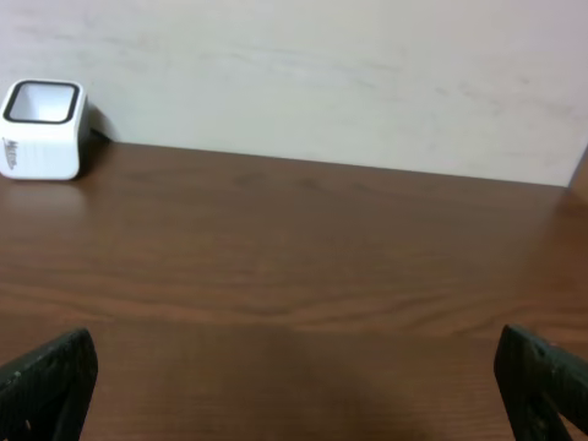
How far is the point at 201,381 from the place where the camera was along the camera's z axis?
0.872 feet

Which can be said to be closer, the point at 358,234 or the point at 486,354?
the point at 486,354

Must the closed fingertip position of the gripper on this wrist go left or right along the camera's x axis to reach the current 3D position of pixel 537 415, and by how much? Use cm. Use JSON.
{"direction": "right", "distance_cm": 5.2}

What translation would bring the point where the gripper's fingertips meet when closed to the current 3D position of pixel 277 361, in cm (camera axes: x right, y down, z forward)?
(-1.1, 6.8, 19.2)

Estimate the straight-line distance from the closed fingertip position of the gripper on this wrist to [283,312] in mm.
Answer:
238

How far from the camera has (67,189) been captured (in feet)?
1.482

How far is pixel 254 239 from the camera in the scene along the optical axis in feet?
1.359

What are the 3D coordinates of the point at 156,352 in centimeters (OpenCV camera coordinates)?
(-9.8, 9.3, 28.0)

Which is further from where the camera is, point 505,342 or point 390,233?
point 390,233

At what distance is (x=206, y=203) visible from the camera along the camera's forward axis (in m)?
0.463

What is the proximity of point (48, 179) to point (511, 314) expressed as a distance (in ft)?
1.697

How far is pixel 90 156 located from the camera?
532 millimetres

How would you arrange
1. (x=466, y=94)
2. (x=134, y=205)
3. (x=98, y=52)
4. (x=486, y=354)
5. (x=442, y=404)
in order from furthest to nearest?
1. (x=466, y=94)
2. (x=98, y=52)
3. (x=134, y=205)
4. (x=486, y=354)
5. (x=442, y=404)

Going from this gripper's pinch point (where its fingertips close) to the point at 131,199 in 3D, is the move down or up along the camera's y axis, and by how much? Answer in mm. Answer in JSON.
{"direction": "up", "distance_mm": 59}

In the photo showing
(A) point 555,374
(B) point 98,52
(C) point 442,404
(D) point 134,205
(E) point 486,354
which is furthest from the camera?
(B) point 98,52

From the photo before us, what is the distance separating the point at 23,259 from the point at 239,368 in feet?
0.728

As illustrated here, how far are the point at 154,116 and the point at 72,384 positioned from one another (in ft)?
1.788

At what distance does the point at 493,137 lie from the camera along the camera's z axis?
620 mm

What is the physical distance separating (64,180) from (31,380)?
0.463 metres

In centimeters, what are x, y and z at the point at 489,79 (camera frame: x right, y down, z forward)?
(28.2, -20.5, 57.2)

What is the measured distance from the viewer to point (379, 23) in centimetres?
52.6

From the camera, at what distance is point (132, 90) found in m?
0.548

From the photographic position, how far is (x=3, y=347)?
10.56 inches

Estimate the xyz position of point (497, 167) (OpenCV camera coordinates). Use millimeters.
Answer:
(333, -87, 648)

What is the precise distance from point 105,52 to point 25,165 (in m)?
0.187

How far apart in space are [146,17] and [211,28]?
83 millimetres

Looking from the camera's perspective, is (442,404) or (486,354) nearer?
(442,404)
